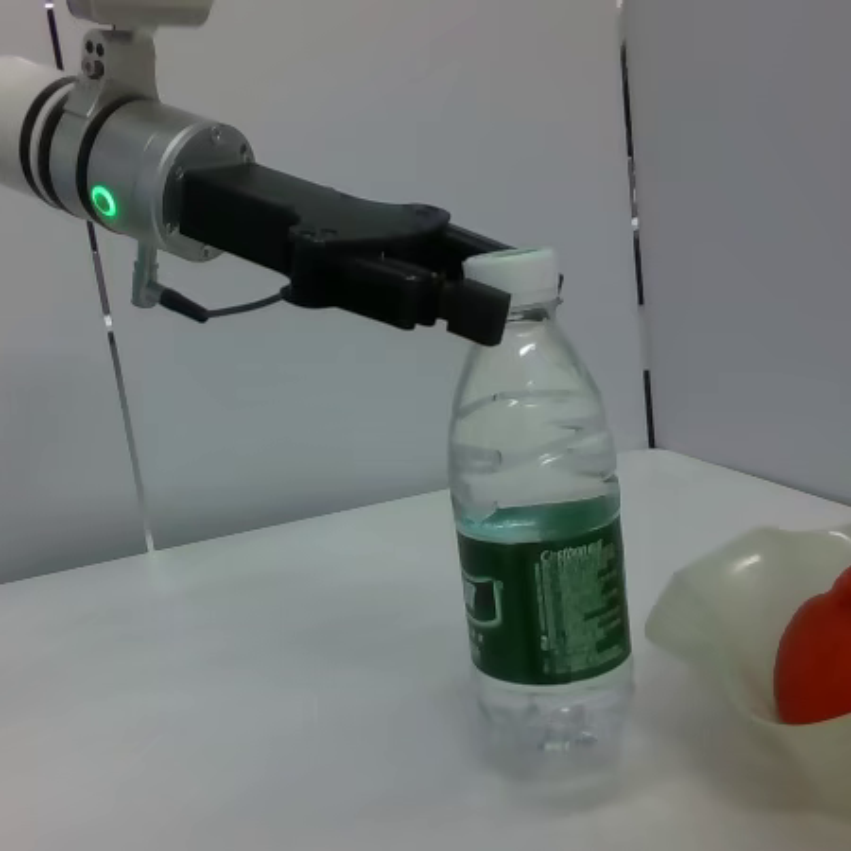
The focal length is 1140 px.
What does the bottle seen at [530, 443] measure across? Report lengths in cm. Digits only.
6.0
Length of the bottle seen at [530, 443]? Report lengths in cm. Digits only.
20.2
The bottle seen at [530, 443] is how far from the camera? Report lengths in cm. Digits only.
41.9
